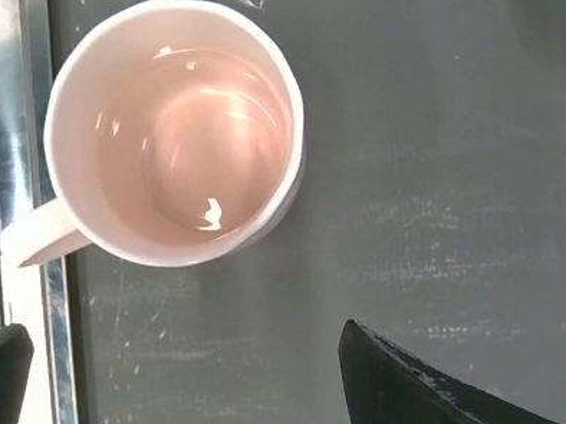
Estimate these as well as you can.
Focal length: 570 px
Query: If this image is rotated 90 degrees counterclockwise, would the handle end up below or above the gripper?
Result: Below
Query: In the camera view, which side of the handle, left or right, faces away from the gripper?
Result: Left
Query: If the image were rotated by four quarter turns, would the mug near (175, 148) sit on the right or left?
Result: Left
